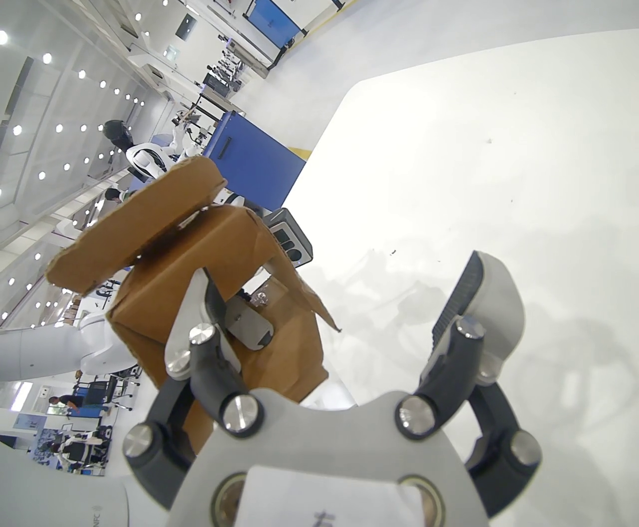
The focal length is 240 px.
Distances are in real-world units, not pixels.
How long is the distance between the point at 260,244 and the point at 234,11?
6.02 m

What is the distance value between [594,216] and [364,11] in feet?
12.49

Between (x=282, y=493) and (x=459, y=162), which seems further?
(x=459, y=162)

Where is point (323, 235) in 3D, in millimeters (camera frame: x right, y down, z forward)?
(-6, -36, 532)

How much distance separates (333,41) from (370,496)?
4169mm

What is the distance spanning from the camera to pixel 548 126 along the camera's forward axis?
28.2cm

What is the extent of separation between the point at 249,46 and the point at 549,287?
232.84 inches

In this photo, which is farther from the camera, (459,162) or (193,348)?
(459,162)

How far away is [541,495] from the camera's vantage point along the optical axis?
176mm

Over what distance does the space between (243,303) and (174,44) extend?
6.98 m

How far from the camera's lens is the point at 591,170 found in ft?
0.78

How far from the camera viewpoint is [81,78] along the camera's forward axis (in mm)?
4146

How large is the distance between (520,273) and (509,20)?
70.69 inches

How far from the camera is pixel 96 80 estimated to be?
172.80 inches

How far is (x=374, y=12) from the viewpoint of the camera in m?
2.53

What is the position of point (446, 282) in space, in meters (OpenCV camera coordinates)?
(0.152, 0.039, 0.306)

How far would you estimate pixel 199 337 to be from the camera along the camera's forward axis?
82 mm

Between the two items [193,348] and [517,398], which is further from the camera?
[517,398]

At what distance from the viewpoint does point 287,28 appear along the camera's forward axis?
13.493 ft

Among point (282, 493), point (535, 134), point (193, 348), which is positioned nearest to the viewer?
point (282, 493)

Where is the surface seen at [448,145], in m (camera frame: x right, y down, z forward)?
(0.193, -0.169, 0.380)

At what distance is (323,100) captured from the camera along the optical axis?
253.6 cm

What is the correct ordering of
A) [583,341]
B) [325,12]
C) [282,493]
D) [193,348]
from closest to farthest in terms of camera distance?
1. [282,493]
2. [193,348]
3. [583,341]
4. [325,12]
